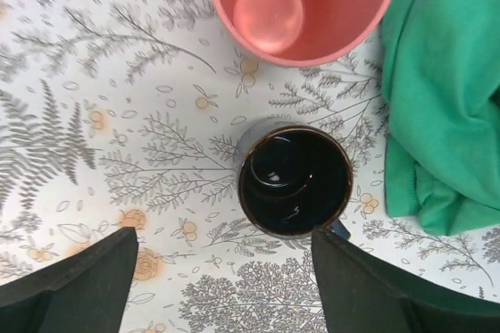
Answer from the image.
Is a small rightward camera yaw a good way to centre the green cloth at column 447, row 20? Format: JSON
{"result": "yes"}
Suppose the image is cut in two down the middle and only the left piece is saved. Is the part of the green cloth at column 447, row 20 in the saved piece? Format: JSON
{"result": "no"}
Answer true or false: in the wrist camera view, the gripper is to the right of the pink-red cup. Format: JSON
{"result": "false"}
